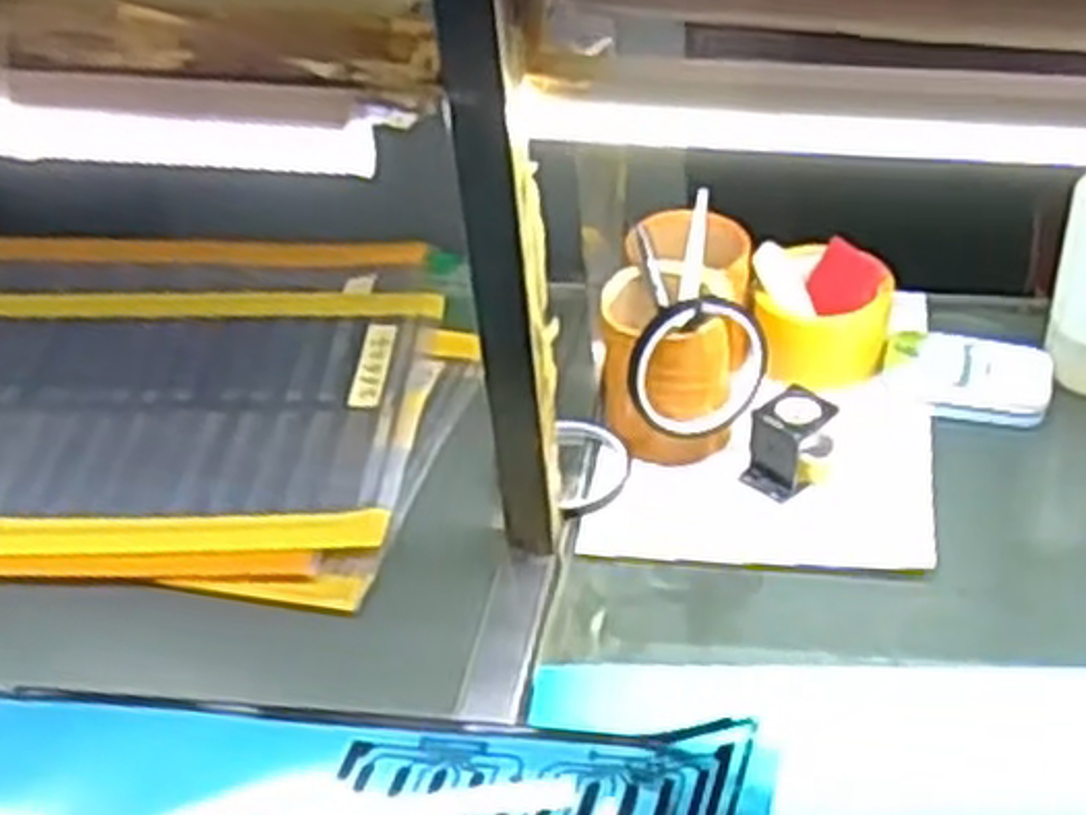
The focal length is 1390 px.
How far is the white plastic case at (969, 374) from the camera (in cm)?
93.5
